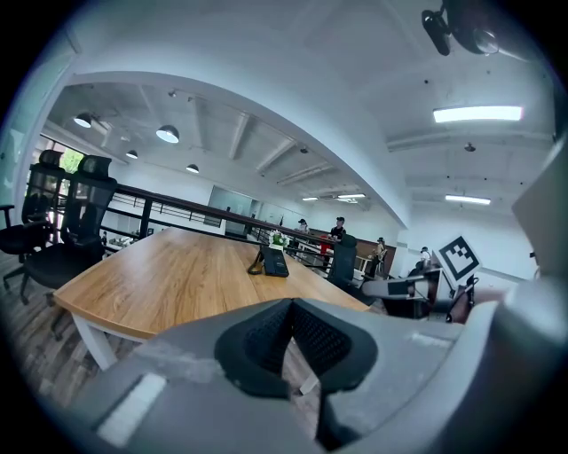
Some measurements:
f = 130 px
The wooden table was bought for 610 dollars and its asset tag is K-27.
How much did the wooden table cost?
610 dollars

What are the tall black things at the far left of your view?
They are office chairs.

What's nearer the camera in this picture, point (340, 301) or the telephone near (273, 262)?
point (340, 301)

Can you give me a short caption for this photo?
A fisheye view of a bright, open office with a wooden table in front of a gripper.

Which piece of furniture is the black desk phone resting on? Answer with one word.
Table

